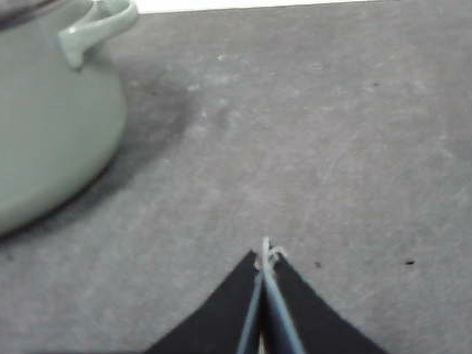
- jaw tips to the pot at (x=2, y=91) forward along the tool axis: 16.3 centimetres
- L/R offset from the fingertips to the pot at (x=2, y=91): Left 15.0 centimetres
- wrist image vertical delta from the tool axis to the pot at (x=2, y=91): Up 0.9 centimetres
